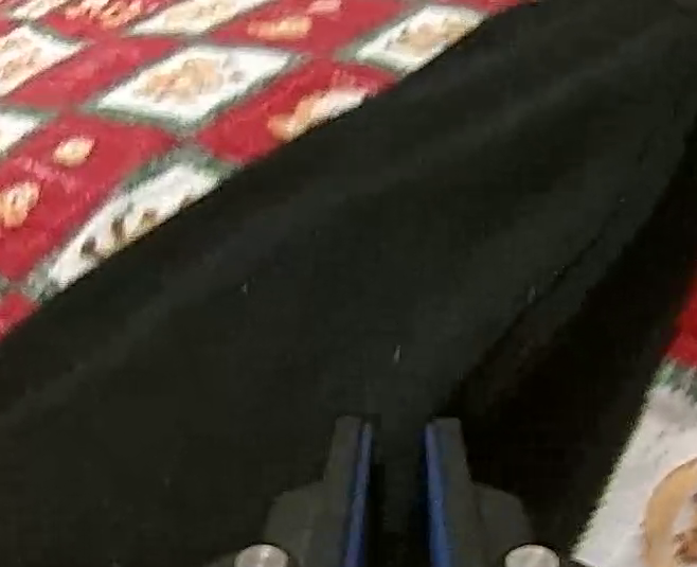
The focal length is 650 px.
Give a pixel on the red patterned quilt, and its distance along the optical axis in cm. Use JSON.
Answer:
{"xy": [14, 101], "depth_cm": 35.9}

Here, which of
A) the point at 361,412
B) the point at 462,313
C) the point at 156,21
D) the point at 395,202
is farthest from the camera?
the point at 156,21

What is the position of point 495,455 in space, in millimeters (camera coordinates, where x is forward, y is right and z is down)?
(156, 36, 43)

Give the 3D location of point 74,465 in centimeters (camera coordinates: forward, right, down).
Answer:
(14.7, -6.8, 4.5)

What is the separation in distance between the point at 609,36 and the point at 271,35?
7.59 inches

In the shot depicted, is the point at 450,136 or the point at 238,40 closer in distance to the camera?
the point at 450,136

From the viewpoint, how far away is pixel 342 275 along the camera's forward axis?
7.20 inches

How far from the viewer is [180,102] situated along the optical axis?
0.993 ft

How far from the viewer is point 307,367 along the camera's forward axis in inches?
6.43

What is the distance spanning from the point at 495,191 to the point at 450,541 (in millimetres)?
139

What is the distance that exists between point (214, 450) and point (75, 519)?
3.8 centimetres

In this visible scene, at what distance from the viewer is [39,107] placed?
0.34 metres

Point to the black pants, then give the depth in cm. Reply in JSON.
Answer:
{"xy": [247, 313], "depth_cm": 17.6}

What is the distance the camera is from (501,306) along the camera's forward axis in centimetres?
17.4

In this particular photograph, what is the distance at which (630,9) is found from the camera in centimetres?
27.3

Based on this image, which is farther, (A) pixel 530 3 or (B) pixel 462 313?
(A) pixel 530 3

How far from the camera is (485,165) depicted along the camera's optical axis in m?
0.21

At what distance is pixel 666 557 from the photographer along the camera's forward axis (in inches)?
5.74

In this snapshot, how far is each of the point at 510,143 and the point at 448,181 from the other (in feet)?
0.10
